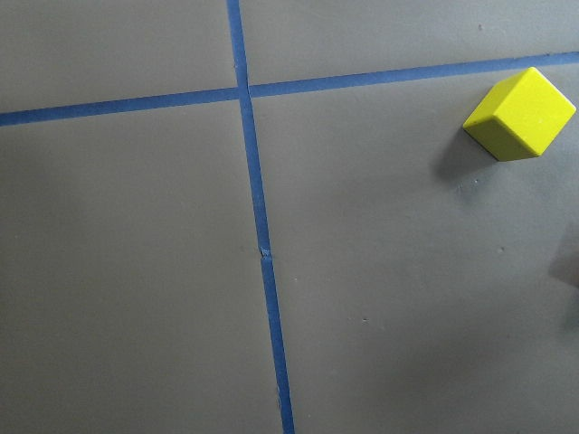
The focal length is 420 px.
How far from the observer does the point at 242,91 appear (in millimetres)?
343

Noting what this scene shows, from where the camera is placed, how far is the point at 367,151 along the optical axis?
354 millimetres

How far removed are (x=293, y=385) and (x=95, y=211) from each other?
22.0 centimetres

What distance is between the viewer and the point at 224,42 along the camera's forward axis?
0.34 metres

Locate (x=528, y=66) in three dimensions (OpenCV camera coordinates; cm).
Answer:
(20.6, -13.2, 36.1)

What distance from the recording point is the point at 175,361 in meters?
0.35

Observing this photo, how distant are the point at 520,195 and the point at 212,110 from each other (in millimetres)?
274

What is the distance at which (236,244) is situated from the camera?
0.35 m

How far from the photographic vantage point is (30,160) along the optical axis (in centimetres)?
33.2

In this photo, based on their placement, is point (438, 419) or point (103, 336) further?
point (438, 419)

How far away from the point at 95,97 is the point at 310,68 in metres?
0.17

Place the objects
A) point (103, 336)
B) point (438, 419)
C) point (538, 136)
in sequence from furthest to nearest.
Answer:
point (438, 419) → point (103, 336) → point (538, 136)

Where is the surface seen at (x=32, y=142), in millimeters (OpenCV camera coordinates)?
(-204, -61, 332)

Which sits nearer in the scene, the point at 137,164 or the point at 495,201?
the point at 137,164

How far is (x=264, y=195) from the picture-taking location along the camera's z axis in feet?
1.15

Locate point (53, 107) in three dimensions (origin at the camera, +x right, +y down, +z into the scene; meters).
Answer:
(-0.186, -0.089, 0.331)

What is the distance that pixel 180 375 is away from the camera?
352 mm

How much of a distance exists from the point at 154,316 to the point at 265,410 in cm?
12.4

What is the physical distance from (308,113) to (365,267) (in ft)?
0.45

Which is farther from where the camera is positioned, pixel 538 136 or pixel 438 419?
pixel 438 419

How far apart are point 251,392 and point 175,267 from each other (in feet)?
0.41

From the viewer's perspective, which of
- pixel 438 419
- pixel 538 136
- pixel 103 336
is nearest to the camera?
pixel 538 136

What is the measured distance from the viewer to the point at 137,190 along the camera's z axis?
34.0 cm
